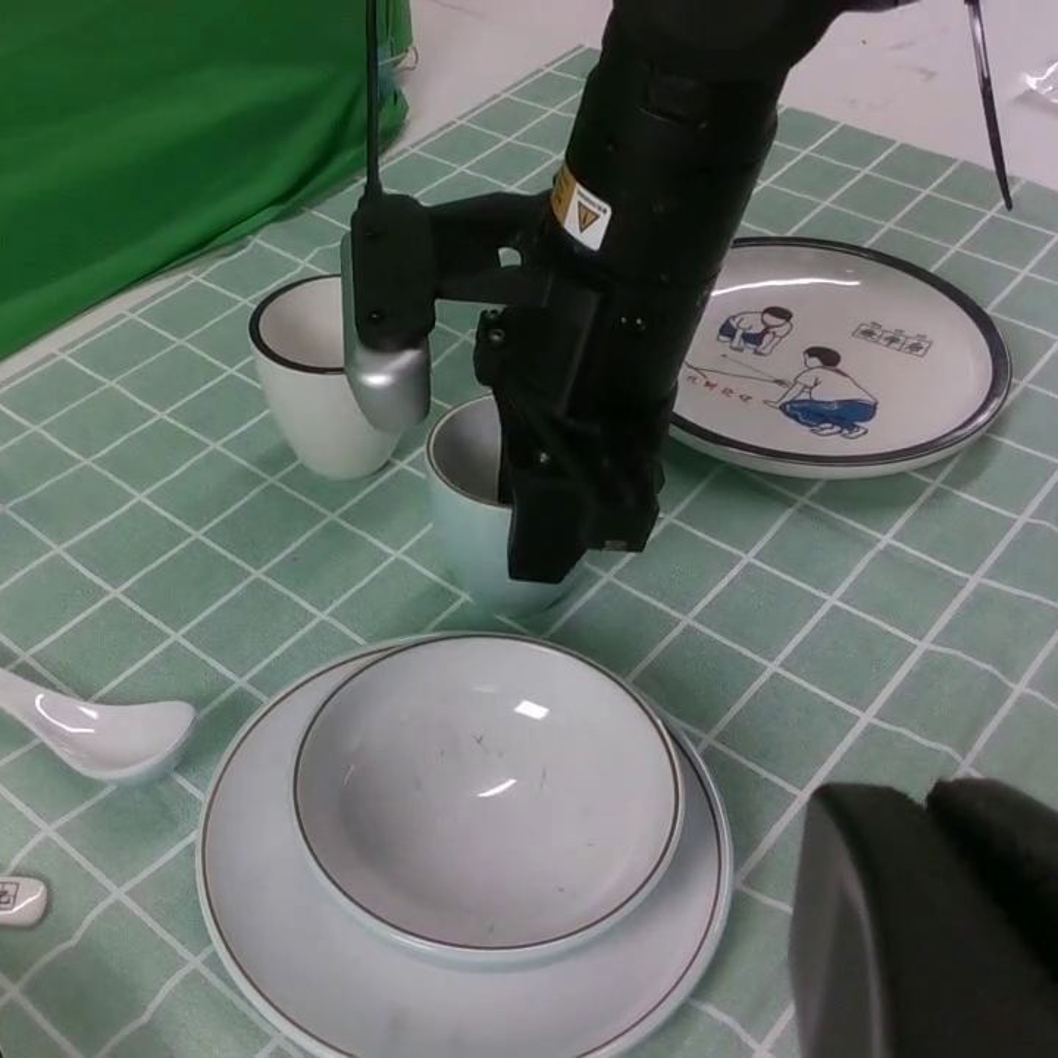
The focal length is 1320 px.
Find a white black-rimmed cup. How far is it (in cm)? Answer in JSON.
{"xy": [316, 382], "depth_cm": 55.7}
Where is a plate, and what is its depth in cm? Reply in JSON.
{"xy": [271, 939], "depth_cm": 44.0}
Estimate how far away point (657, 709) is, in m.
0.509
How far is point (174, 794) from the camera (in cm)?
49.7
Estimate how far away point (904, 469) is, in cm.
59.1
